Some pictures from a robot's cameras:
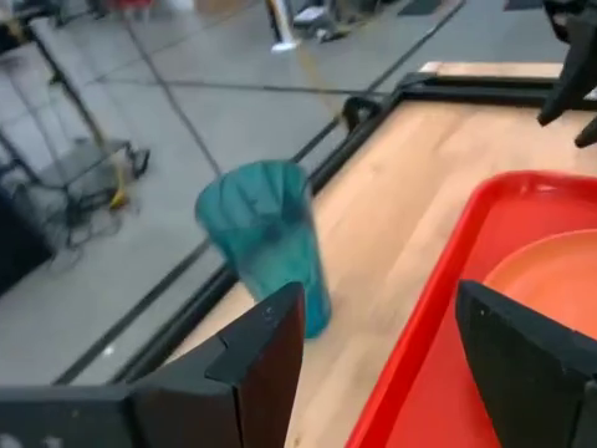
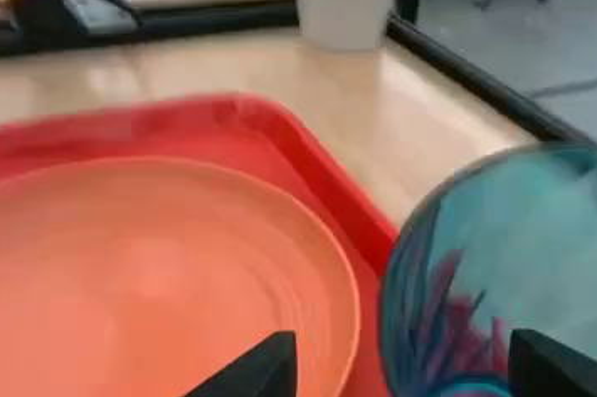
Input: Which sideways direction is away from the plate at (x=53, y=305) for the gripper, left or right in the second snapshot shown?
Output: right
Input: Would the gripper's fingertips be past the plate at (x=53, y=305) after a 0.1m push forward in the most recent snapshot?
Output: no
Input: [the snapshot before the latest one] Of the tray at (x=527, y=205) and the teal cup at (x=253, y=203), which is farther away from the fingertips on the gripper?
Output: the tray
